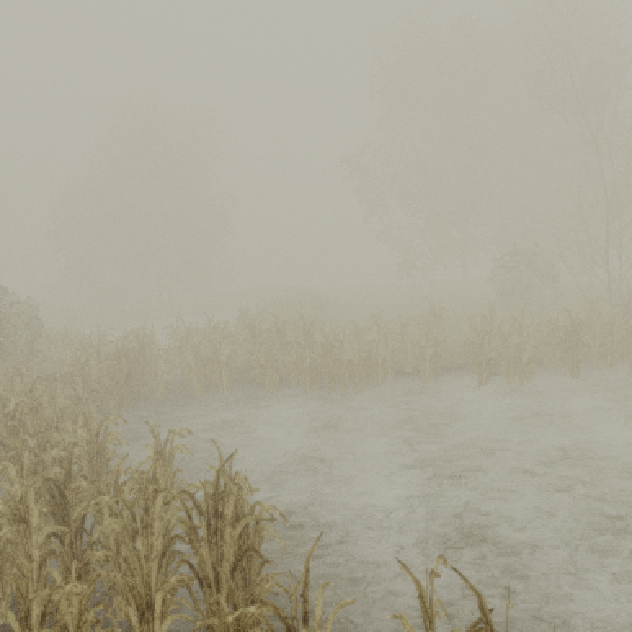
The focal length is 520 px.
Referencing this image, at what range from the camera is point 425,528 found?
24.5 ft

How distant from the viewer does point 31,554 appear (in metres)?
5.25

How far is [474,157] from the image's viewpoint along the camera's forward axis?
33.4m

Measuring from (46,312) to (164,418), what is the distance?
95.7 feet

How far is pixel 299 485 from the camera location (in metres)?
9.00

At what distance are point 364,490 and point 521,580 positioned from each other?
9.47 feet

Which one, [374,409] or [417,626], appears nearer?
[417,626]

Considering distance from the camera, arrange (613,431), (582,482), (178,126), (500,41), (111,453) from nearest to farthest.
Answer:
1. (111,453)
2. (582,482)
3. (613,431)
4. (500,41)
5. (178,126)

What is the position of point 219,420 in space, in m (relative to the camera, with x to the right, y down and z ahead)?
(-2.44, 2.60, 12.90)

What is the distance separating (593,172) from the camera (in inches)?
1224

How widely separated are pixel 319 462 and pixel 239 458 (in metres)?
1.66

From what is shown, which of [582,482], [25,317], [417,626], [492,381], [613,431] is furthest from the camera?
[25,317]

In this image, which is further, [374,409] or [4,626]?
[374,409]

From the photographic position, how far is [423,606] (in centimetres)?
333

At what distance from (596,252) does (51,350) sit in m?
20.2

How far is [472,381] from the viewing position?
1479cm

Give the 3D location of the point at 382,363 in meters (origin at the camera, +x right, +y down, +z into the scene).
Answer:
(1.86, 1.35, 15.38)

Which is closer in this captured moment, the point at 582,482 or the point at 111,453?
the point at 111,453

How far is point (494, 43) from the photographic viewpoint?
33149 mm

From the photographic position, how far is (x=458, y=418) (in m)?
11.9

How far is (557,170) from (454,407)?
25.4 meters
